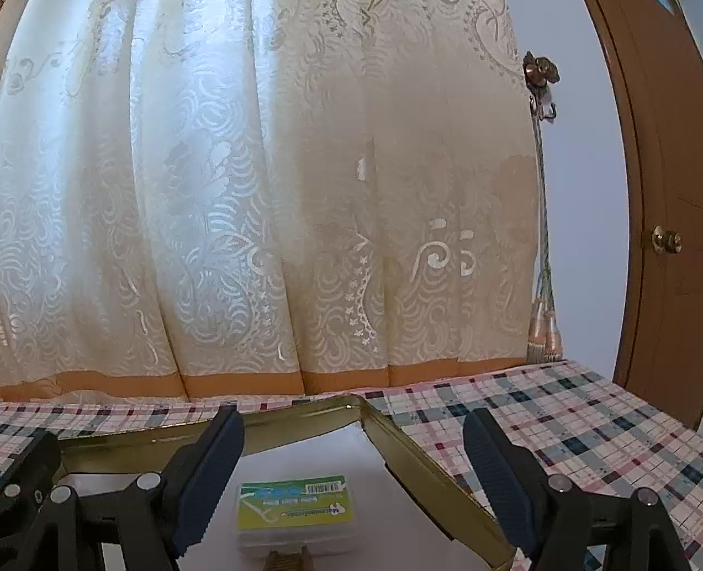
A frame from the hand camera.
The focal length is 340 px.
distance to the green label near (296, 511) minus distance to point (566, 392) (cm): -17.5
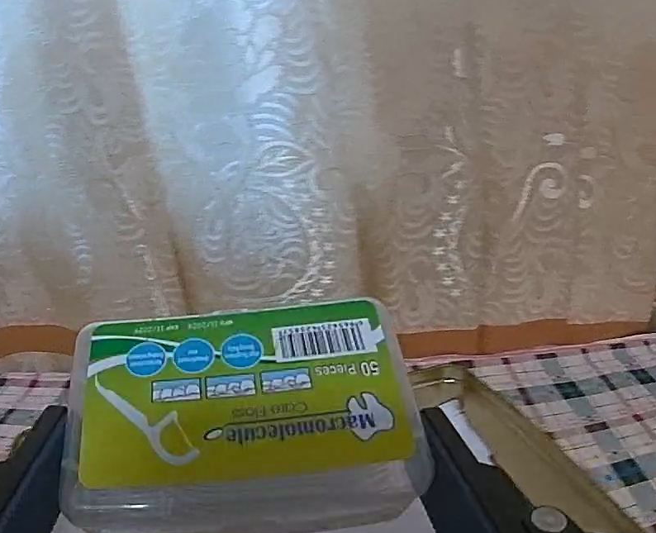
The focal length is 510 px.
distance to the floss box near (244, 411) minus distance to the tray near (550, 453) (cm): -14.2
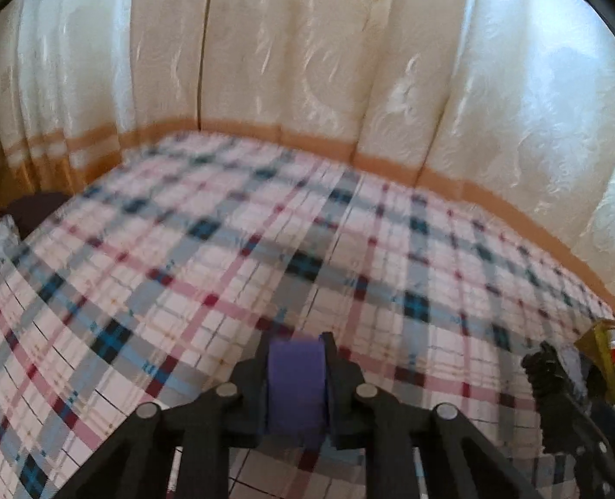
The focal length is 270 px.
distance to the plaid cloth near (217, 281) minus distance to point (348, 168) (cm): -15.3
